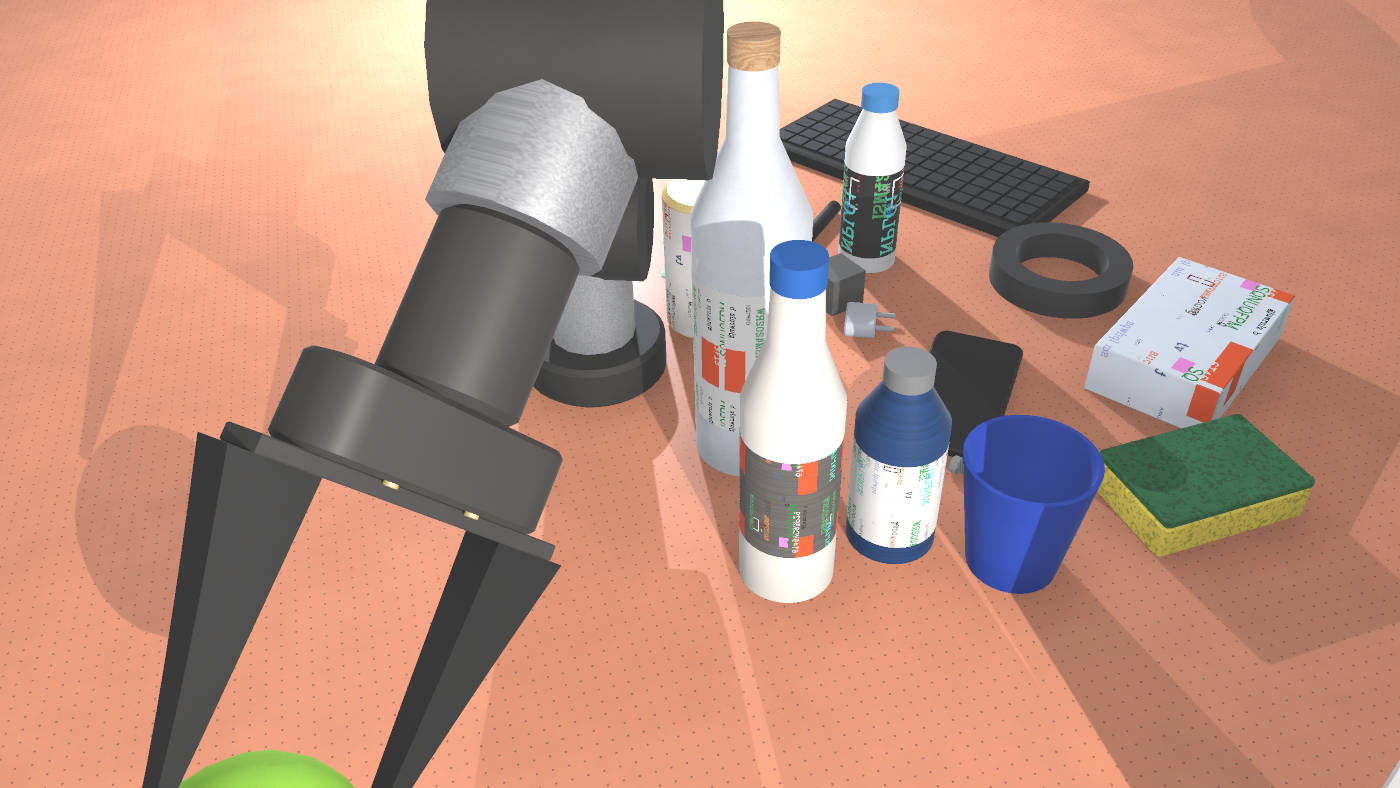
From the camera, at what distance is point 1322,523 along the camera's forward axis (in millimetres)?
741

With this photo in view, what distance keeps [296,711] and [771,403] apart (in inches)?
12.62

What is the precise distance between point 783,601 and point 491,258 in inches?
15.46

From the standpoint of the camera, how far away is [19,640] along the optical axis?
2.244 feet

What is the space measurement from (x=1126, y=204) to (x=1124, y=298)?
0.552 feet

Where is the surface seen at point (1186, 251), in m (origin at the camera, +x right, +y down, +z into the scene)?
(0.433, -0.127, 1.006)

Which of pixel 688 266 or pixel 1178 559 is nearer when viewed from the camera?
pixel 1178 559

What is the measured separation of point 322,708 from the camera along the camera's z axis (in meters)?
0.642

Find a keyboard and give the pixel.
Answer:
(943, 172)

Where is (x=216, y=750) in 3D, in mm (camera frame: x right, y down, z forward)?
(-265, 196, 621)

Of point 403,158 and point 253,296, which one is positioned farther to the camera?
point 403,158

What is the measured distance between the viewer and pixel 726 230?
2.202 ft

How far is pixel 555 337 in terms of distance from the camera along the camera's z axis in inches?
33.44

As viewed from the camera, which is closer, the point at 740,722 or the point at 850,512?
the point at 740,722

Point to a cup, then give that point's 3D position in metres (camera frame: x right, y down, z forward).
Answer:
[1032,472], at (0.210, 0.050, 0.713)

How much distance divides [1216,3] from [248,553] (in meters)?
1.516

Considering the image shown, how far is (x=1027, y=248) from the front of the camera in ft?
3.250

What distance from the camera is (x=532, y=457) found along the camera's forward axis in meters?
0.385

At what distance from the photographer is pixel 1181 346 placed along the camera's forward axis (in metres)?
0.826
